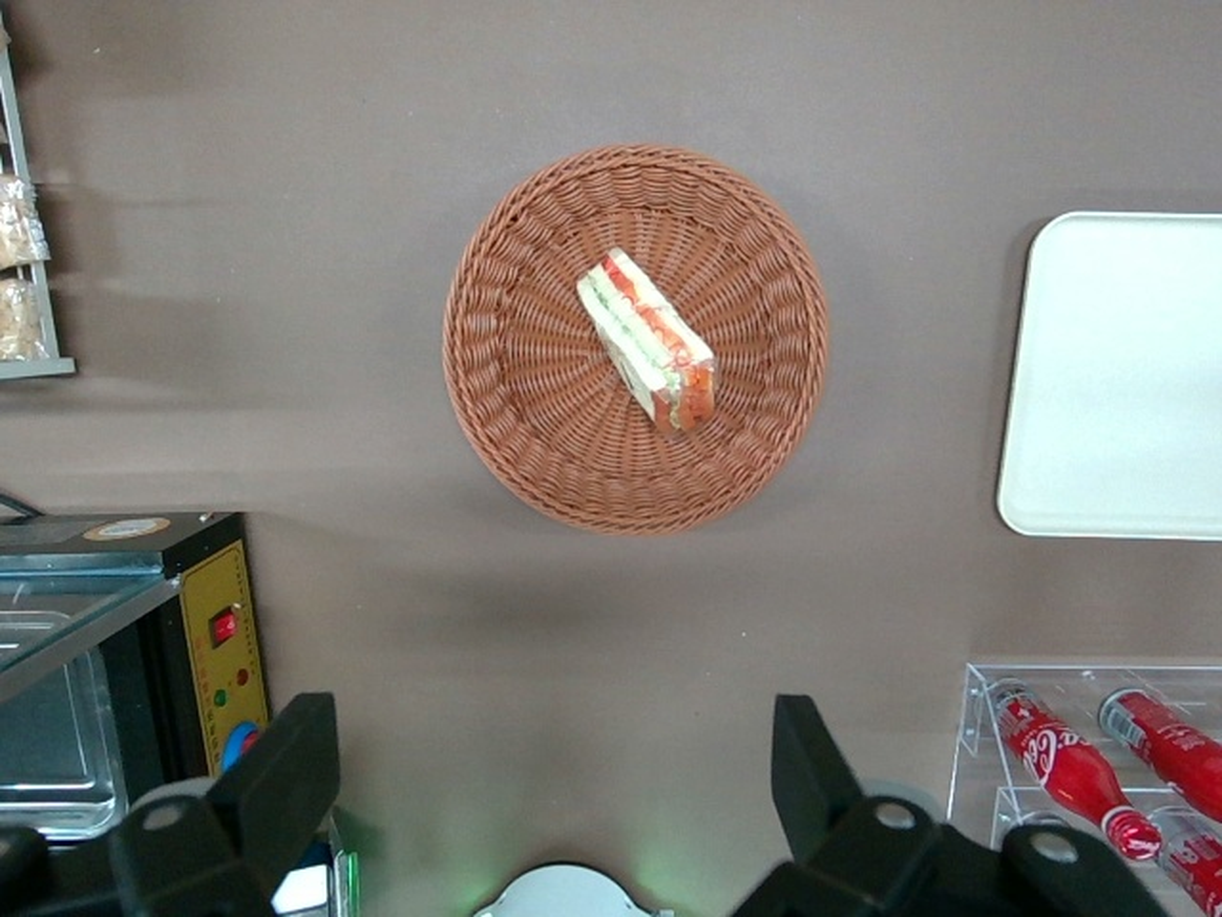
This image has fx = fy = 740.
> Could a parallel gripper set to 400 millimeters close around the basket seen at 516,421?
Yes.
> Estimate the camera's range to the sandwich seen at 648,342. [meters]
0.510
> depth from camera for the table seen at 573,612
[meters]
0.671
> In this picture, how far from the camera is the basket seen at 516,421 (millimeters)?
613
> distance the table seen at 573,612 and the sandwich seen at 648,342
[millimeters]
276
